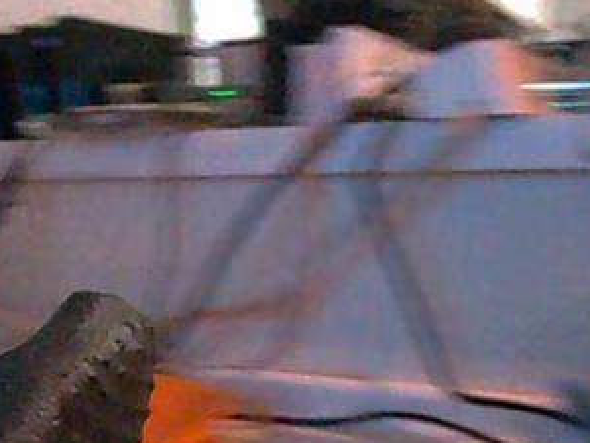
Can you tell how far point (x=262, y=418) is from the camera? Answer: 637mm
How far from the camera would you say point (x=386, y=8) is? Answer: 605mm
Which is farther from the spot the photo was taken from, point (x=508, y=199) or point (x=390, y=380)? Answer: Point (x=390, y=380)
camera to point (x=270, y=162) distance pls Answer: 592mm
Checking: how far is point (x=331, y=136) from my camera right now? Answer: 560mm
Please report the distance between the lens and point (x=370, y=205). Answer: 565mm
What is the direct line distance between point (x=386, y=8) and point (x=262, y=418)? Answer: 337mm
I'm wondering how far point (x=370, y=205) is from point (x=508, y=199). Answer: 100mm
